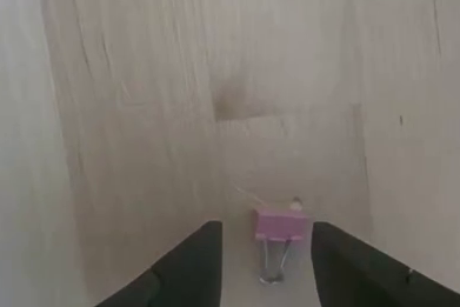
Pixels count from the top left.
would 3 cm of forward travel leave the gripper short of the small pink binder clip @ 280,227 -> nope
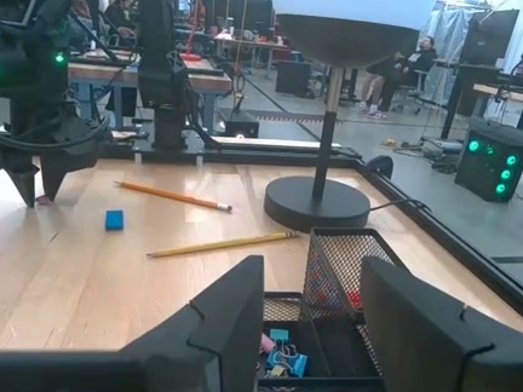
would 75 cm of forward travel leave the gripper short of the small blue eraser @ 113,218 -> nope
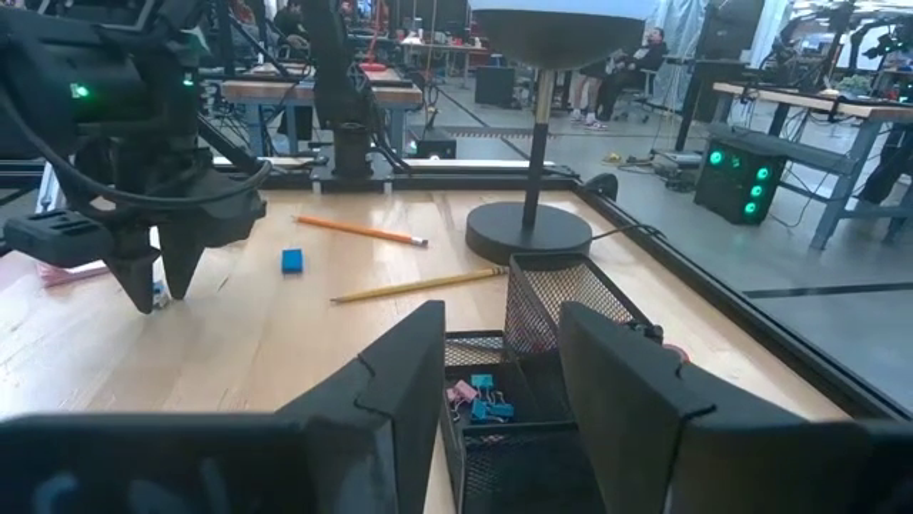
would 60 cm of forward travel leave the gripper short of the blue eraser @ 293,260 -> nope
